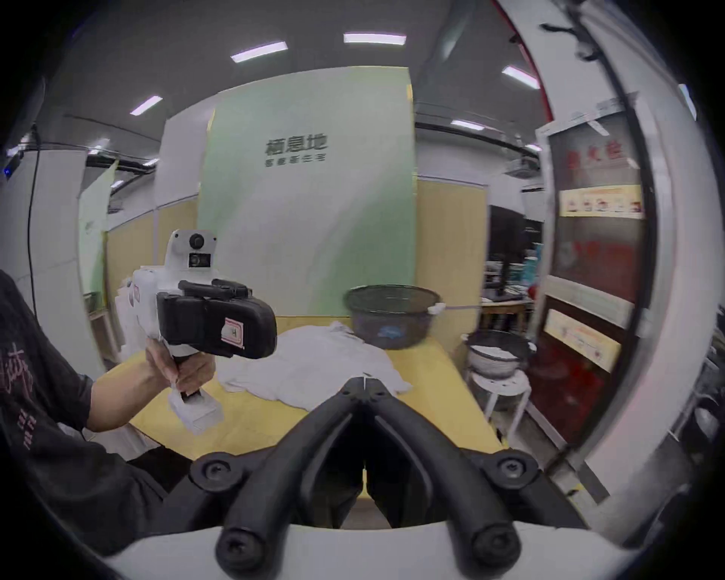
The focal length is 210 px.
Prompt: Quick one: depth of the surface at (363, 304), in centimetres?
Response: 91.5 centimetres.

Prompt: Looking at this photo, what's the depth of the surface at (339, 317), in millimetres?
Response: The depth is 1008 millimetres.

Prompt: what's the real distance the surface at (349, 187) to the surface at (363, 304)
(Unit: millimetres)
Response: 531 millimetres

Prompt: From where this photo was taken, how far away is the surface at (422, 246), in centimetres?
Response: About 97.5 centimetres.

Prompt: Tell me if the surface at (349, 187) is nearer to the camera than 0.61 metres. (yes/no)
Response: No.

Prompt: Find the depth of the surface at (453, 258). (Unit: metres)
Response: About 1.008 metres.

